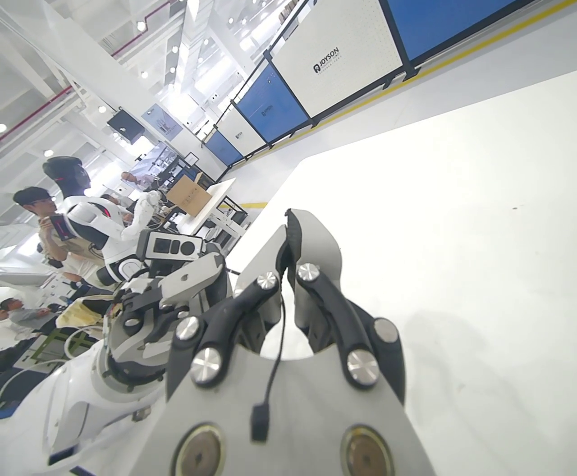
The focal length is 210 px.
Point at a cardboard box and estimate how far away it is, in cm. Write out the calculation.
Position in the image: (187, 194)
Endpoints: (179, 207), (198, 184)
Apparent size = √((198 − 179)² + (207 − 184)²) = 30 px
True size ≈ 22.4 cm
Depth = focal length × true size ÷ apparent size = 210 × 22.4 ÷ 30 = 156.8 cm
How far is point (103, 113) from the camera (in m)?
3.824
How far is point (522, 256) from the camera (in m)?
0.181
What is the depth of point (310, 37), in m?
2.162
